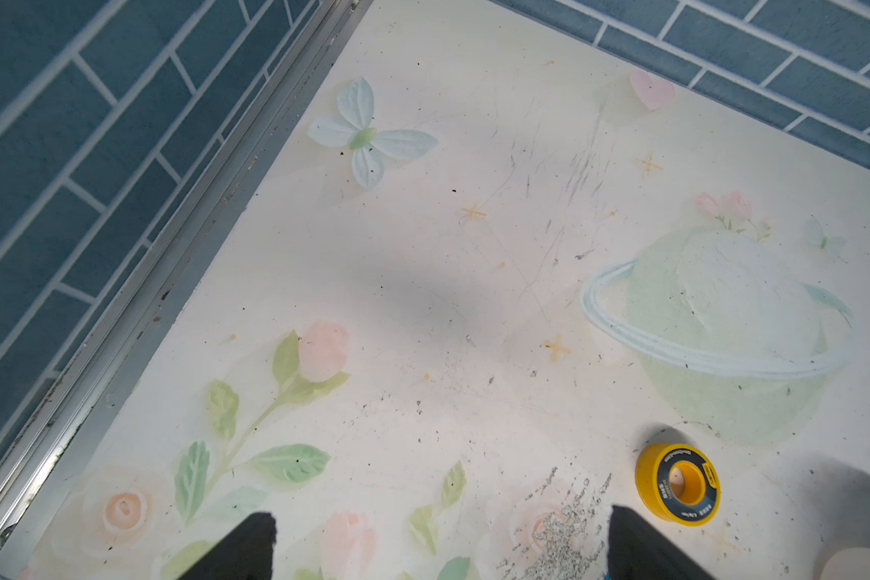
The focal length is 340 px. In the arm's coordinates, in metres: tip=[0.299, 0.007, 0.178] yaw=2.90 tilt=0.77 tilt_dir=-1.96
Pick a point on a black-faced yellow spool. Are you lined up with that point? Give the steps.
Black-faced yellow spool: at (677, 482)
Going straight down, the gripper lands at: (407, 461)
Gap right in the picture ≈ 0.210 m
Gap up in the picture ≈ -0.016 m
Picture right, in the arm's axes = (cos(yaw), sin(yaw)) = (cos(2.90), sin(2.90)) = (-0.971, 0.239)
Picture up, in the arm's axes = (-sin(yaw), cos(yaw)) = (-0.239, -0.971)
Move = gap right * picture right + gap up * picture up = 0.210 * (-0.971, 0.239) + (-0.016) * (-0.239, -0.971) = (-0.200, 0.066) m
Target = tip + move = (0.299, 0.007) + (-0.200, 0.066) = (0.099, 0.073) m
Length of the move = sqrt((-0.200)^2 + 0.066^2) = 0.211 m
Lined up (within 0.02 m)? 0.211 >= 0.02, so no
